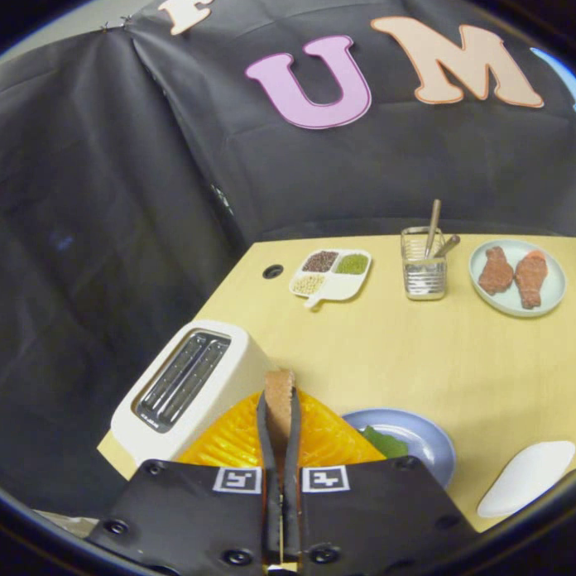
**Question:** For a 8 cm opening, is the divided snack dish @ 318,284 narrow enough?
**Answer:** no

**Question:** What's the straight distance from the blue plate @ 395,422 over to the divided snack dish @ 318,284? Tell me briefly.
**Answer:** Looks like 34.4 cm.

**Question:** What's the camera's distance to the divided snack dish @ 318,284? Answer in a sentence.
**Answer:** Its depth is about 54.7 cm.

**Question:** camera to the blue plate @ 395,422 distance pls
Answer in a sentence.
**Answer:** I'd estimate 27.5 cm.

